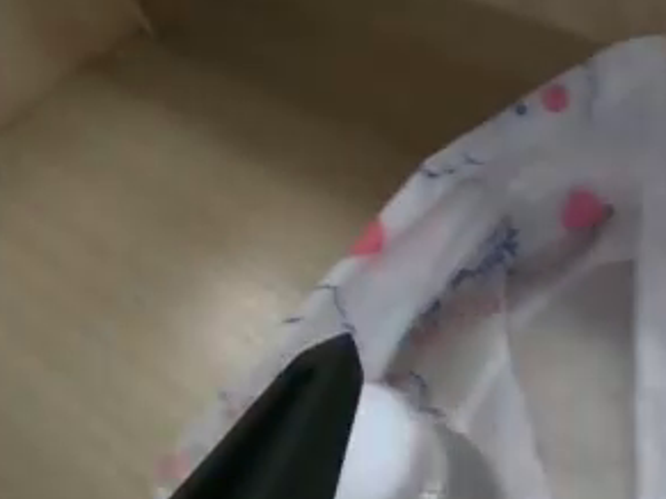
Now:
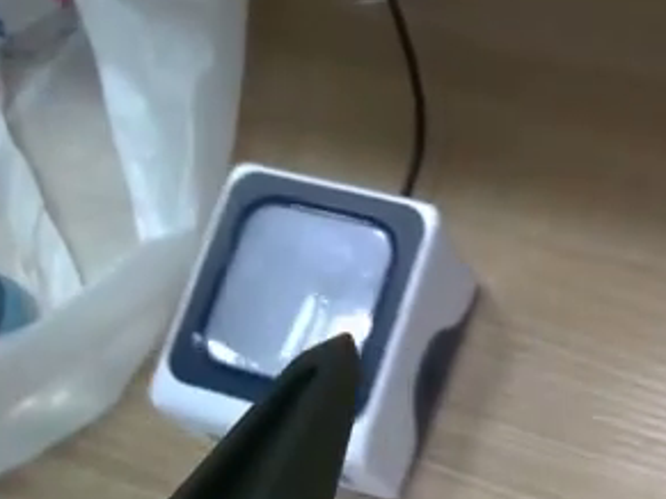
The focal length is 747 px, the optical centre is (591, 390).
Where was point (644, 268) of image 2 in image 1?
out of view
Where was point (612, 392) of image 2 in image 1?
out of view
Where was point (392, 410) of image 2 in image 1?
out of view
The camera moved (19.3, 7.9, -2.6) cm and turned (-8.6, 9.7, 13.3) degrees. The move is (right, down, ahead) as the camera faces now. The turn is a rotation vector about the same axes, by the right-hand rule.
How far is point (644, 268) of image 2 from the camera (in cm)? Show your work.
Match in image 1: out of view, so can't triangulate
Depth ≈ 34.8 cm
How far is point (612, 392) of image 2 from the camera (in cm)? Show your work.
Match in image 1: out of view, so can't triangulate
Depth ≈ 32.7 cm
